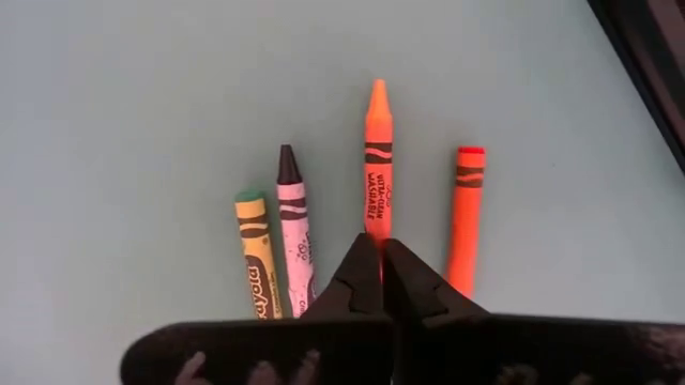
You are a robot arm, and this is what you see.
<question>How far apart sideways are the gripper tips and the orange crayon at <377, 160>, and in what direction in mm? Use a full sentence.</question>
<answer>The horizontal offset in the image from the tool tip to the orange crayon at <377, 160> is 2 mm left.</answer>
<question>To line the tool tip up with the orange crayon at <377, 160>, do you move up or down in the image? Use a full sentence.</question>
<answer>For the fingers to point right at the orange crayon at <377, 160>, the wrist-cam view says move up.</answer>
